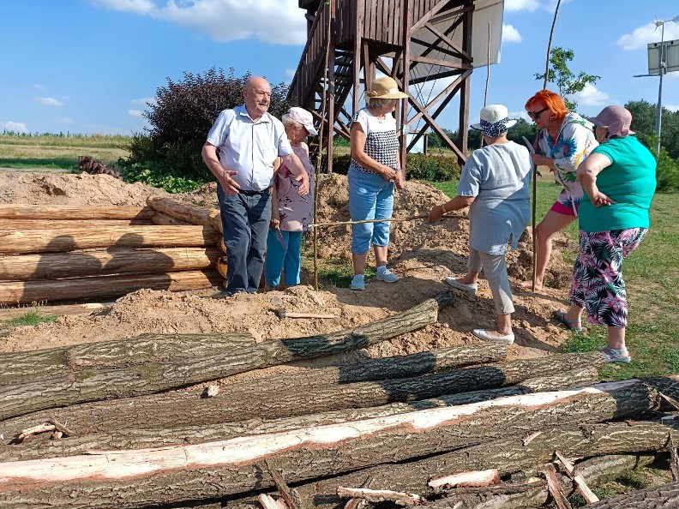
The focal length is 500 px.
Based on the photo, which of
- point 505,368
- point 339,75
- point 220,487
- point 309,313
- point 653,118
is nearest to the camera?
point 220,487

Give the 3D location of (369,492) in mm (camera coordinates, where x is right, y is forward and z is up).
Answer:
(135, 2229, -1055)

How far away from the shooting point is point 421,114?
11.6m

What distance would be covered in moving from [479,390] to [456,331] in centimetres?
119

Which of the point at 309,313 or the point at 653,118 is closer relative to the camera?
the point at 309,313

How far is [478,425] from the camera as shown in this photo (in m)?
2.81

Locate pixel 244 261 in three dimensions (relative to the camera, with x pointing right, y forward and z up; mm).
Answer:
(-946, 5031, -73)

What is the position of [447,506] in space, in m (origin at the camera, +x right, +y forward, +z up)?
(0.48, 2.23, -1.12)

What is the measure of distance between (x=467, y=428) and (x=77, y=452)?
2.00 metres

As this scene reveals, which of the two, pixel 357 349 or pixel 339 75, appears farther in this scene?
pixel 339 75

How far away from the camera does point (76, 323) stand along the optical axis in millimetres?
4319

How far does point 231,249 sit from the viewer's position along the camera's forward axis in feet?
16.2

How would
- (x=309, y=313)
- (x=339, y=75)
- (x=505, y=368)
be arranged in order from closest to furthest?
(x=505, y=368) < (x=309, y=313) < (x=339, y=75)

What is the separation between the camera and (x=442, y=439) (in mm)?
2692

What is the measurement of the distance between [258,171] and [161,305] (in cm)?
155

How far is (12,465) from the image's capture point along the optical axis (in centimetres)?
219

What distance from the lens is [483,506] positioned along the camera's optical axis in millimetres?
2267

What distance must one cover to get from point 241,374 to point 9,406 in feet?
4.75

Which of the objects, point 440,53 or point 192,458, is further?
point 440,53

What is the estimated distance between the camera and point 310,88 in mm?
11549

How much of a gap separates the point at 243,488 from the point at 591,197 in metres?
3.19

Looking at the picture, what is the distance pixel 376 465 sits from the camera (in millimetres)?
2503

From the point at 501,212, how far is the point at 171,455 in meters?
2.99
